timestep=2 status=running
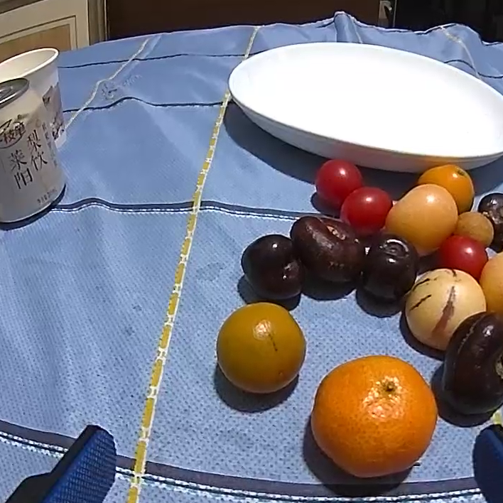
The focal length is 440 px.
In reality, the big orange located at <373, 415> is 4.5 cm wide.
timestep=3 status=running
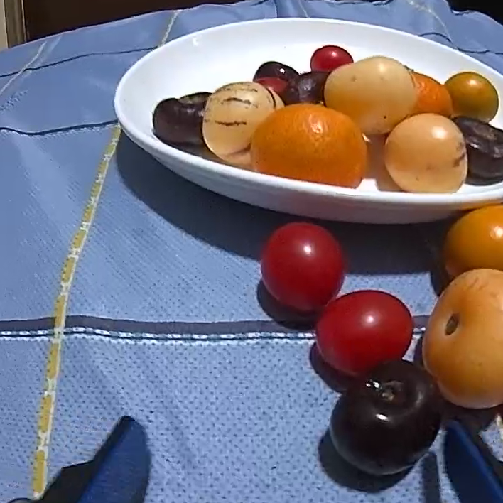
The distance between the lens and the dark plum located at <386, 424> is 10.7 cm.
